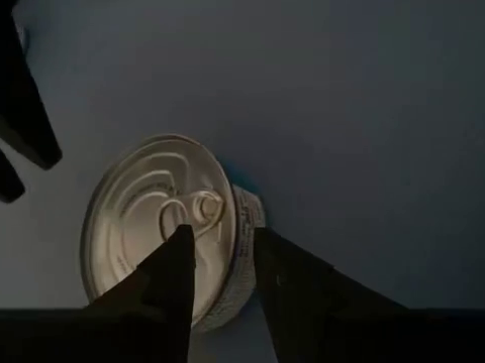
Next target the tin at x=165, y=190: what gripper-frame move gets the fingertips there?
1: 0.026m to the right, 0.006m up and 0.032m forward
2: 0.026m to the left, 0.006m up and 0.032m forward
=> 2: 0.026m to the left, 0.006m up and 0.032m forward
